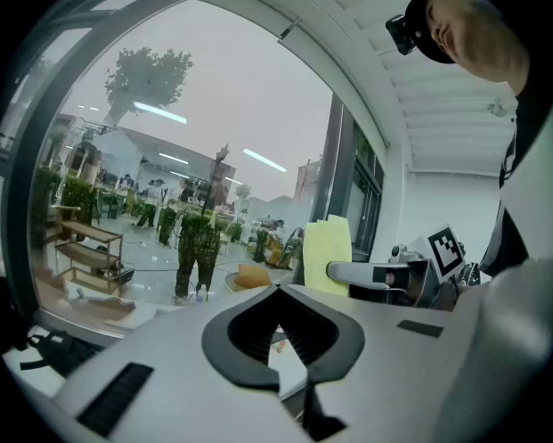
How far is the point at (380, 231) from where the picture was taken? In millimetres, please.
about 1360mm
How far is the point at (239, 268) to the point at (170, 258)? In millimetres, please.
about 398mm
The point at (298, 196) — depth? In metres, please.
about 0.994m
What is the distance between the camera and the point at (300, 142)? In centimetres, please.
about 94.9cm
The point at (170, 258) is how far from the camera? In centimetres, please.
about 59.0cm
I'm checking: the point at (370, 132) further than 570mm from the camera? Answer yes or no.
yes
